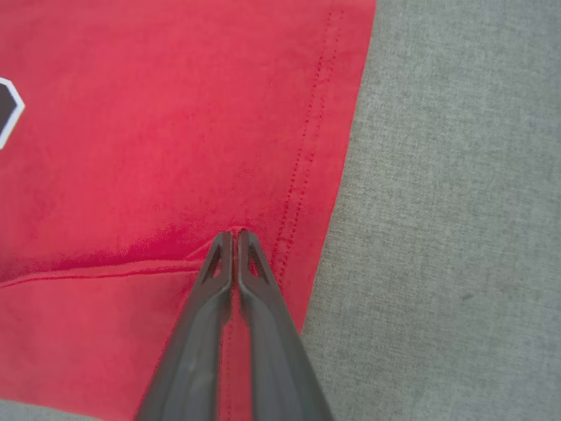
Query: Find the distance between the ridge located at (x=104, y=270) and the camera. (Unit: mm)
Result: 108 millimetres
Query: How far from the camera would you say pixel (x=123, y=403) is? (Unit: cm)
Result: 10.1 centimetres
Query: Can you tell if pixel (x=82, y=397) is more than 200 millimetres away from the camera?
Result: No
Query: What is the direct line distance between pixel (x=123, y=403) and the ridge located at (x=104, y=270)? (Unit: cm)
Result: 5.3 centimetres
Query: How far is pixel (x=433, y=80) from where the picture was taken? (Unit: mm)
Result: 128 millimetres
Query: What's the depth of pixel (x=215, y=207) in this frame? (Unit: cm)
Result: 12.0 centimetres
